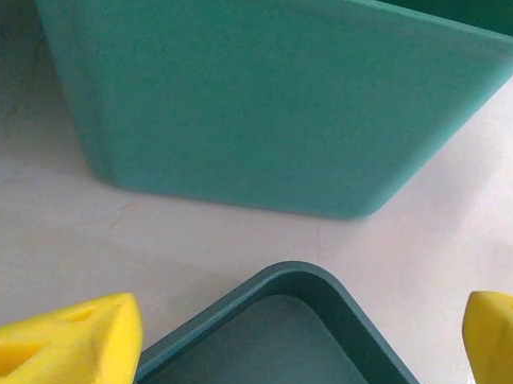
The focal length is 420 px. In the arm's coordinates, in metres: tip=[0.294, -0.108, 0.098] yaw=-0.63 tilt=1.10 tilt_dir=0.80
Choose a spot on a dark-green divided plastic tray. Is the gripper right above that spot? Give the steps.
Dark-green divided plastic tray: at (287, 346)
Going straight down, the gripper lands at: (248, 374)
Offset right in the image ≈ 0.015 m
Offset up in the image ≈ 0.011 m
Image right, in the arm's axes = (cos(yaw), sin(yaw)) = (cos(-0.63), sin(-0.63)) = (0.808, -0.589)
Image up, in the arm's axes = (-sin(yaw), cos(yaw)) = (0.589, 0.808)
Move = offset right × image right + offset up × image up = 0.015 × (0.808, -0.589) + 0.011 × (0.589, 0.808) = (0.019, 0.000) m
New position = tip + move = (0.294, -0.108) + (0.019, 0.000) = (0.313, -0.108) m
Length of the move = √(0.019² + 0.000²) = 0.019 m
Lined up (within 0.02 m)? 0.019 < 0.02, so yes
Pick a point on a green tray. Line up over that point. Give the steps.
Green tray: at (223, 83)
Going straight down, the gripper lands at: (248, 374)
Offset right in the image ≈ -0.024 m
Offset up in the image ≈ 0.065 m
Image right, in the arm's axes = (cos(yaw), sin(yaw)) = (cos(-0.63), sin(-0.63)) = (0.808, -0.589)
Image up, in the arm's axes = (-sin(yaw), cos(yaw)) = (0.589, 0.808)
Move = offset right × image right + offset up × image up = -0.024 × (0.808, -0.589) + 0.065 × (0.589, 0.808) = (0.019, 0.067) m
New position = tip + move = (0.294, -0.108) + (0.019, 0.067) = (0.313, -0.041) m
Length of the move = √(0.019² + 0.067²) = 0.070 m
Lined up before the move (within 0.02 m)? 0.070 ≥ 0.02, so no
